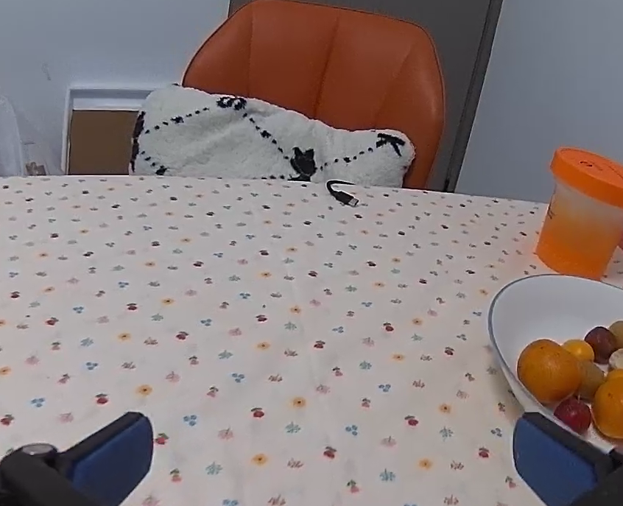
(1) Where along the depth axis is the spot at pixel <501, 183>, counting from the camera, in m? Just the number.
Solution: 1.712
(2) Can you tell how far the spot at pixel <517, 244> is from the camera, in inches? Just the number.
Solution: 21.0
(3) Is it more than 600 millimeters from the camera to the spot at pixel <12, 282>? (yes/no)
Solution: No.
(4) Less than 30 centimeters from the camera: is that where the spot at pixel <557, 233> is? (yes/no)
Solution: No.
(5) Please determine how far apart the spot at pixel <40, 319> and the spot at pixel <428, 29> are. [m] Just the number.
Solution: 1.693
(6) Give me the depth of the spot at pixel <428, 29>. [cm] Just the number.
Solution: 171.5
